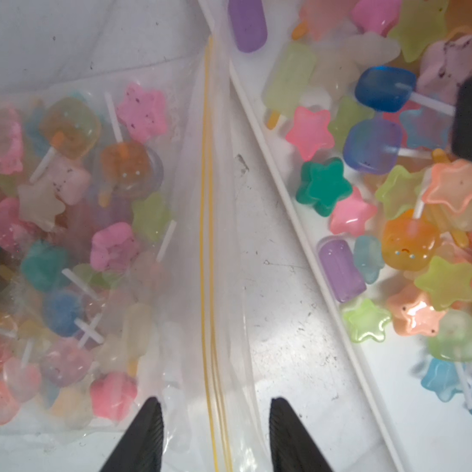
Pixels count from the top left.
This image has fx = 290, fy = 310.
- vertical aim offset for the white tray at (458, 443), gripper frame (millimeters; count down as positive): 61
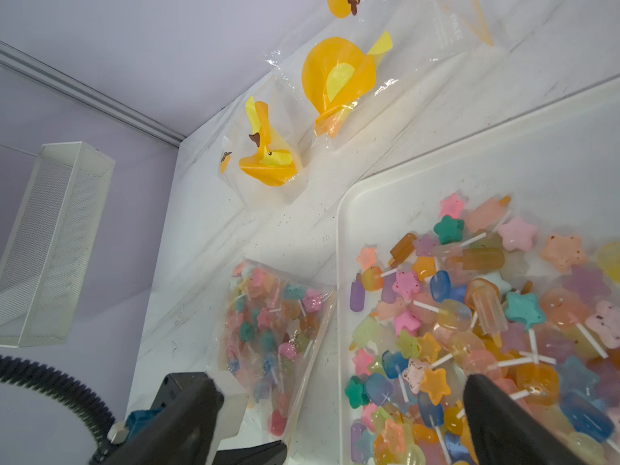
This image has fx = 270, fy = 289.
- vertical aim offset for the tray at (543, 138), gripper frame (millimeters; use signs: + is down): -58
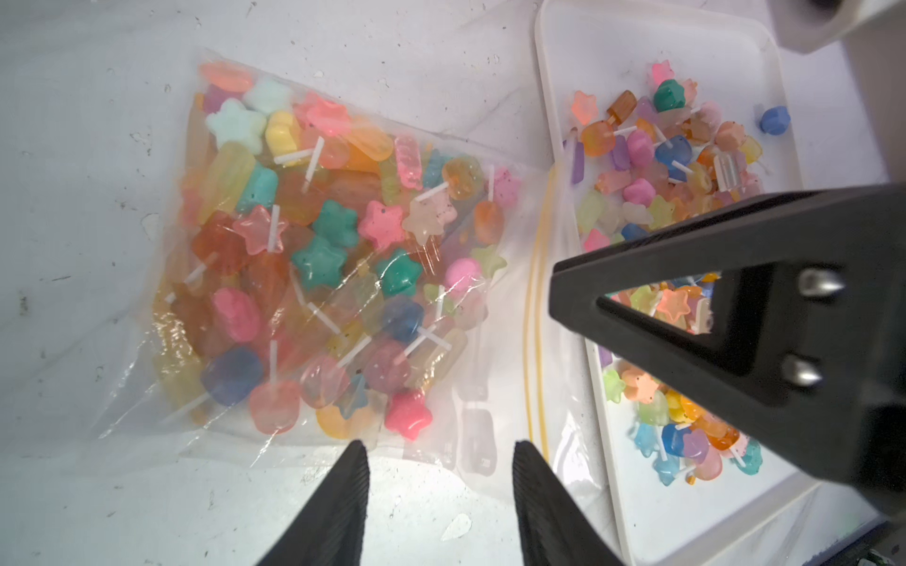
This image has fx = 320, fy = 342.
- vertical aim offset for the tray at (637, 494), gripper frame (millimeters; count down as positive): 133
